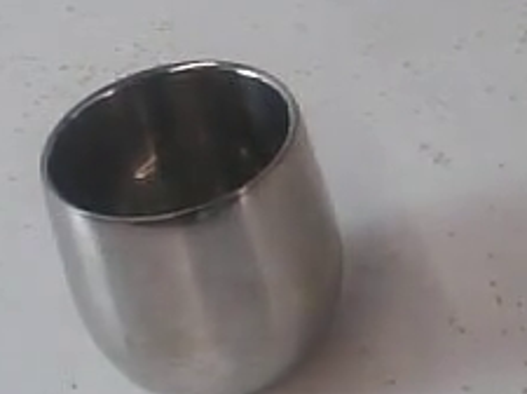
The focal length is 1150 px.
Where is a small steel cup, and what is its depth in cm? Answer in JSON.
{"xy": [195, 226], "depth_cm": 26.9}
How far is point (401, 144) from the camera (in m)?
0.399
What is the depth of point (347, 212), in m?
0.374
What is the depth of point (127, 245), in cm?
27.1
